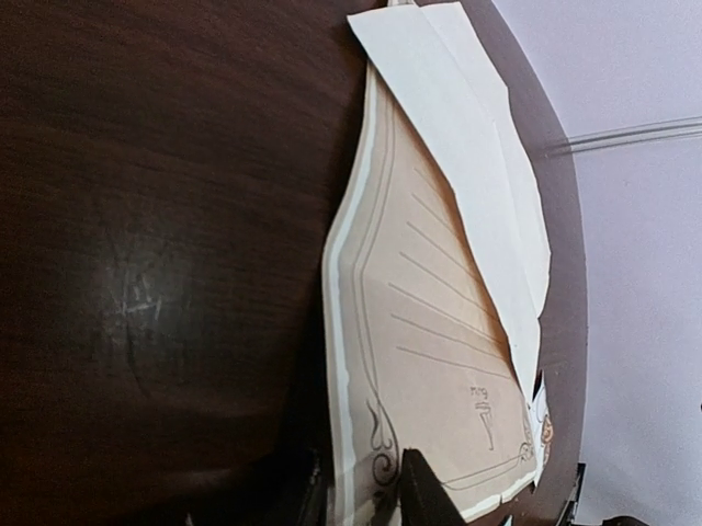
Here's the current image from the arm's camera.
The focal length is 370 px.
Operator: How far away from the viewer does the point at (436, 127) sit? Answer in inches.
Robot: 6.2
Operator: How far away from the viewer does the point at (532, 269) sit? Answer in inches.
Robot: 10.8
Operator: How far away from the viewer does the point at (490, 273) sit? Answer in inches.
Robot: 7.7
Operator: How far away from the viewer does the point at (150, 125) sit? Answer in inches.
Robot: 2.7
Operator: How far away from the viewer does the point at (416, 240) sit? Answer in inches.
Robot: 5.6
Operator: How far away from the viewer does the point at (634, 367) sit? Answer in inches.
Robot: 23.1
